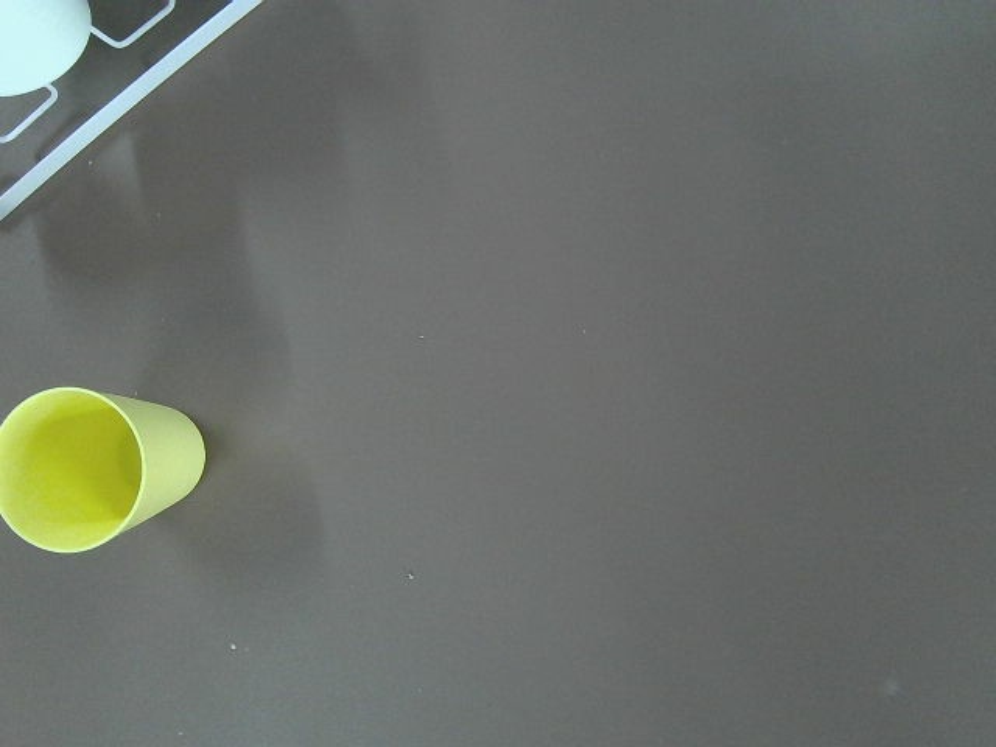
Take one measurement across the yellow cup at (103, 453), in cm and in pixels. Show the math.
Real size ≈ 7.6 cm
Edge pixels: (103, 394), (103, 543)
Size in the image = 543 − 394 = 149 px
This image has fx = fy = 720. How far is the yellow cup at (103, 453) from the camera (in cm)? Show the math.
Distance = focal length × real size ÷ size in the image = 720 × 7.6 ÷ 149 = 36.7 cm
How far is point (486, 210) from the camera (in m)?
0.406
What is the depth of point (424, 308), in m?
0.406
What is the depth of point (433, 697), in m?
0.400
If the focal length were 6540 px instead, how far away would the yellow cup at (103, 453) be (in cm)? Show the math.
Distance = focal length × real size ÷ size in the image = 6540 × 7.6 ÷ 149 = 333.6 cm
